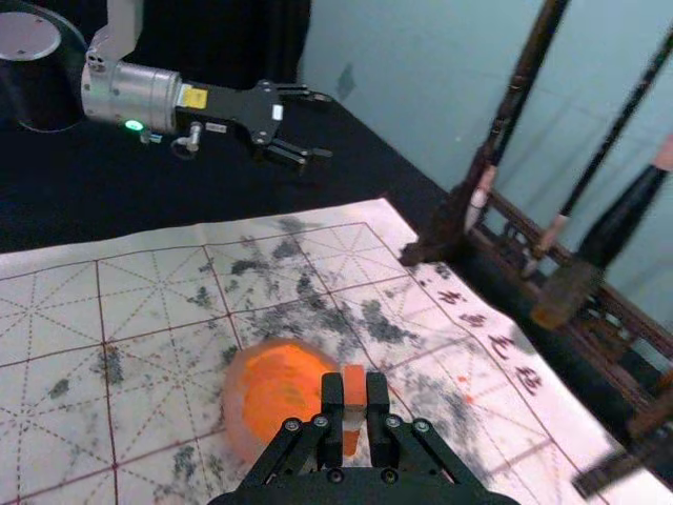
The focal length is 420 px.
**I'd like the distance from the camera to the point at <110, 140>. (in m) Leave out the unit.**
0.567

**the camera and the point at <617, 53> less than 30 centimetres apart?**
No

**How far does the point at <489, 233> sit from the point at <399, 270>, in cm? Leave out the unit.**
12.5

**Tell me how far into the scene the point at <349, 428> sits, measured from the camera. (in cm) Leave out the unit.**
15.5

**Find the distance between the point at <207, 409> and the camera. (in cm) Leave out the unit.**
29.4

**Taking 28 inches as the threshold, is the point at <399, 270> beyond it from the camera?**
No

